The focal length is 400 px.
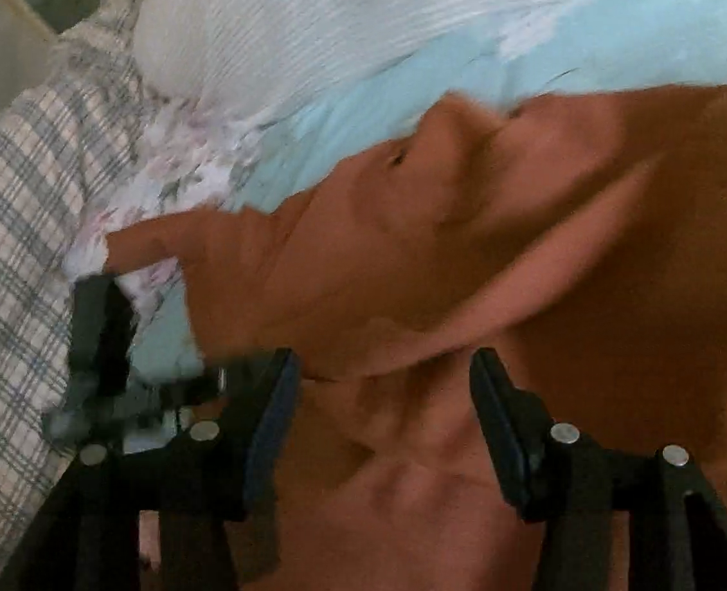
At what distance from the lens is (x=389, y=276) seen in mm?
287

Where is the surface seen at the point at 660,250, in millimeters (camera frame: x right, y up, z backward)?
(146, 18, -154)

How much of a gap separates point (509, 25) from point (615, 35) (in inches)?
4.40

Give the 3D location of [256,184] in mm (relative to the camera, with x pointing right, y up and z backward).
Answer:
(-154, 154, -532)

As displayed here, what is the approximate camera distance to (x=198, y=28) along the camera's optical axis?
1.464 ft

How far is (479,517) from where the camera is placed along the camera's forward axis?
0.17 meters

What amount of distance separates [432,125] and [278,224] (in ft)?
0.65

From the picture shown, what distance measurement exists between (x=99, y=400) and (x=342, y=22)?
1.453ft

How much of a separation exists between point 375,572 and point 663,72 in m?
0.36

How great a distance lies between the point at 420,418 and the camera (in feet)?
0.66

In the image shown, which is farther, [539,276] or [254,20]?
[254,20]

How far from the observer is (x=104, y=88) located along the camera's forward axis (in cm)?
57.3

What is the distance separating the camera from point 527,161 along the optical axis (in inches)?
8.90

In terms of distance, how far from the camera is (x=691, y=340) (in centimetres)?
12.7

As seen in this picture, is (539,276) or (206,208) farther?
(206,208)

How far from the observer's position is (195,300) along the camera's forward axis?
492 mm

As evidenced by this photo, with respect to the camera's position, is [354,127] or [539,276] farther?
[354,127]

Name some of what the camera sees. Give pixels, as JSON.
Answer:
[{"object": "bed", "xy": [709, 24]}]
